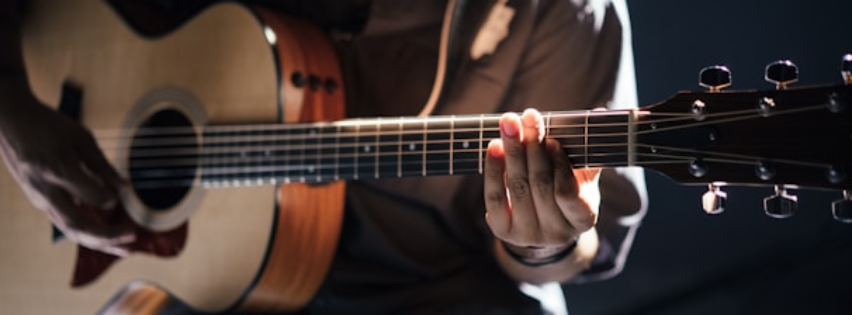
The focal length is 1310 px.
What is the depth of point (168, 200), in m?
1.295
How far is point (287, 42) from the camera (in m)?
1.243
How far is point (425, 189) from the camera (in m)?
1.256
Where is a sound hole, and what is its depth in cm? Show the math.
Pixel: (163, 159)
Opposite edges: (156, 210), (170, 110)
Apparent size = √((170 − 156)² + (210 − 110)²) = 101 px
Real size ≈ 9.9 cm
Distance = focal length × real size / apparent size = 1310 × 9.9 / 101 = 128.4 cm
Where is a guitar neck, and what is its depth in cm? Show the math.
Pixel: (371, 149)
Opposite edges: (131, 158), (633, 132)
Apparent size = √((633 − 131)² + (158 − 132)²) = 503 px
Real size ≈ 44.0 cm
Distance = focal length × real size / apparent size = 1310 × 44.0 / 503 = 114.6 cm
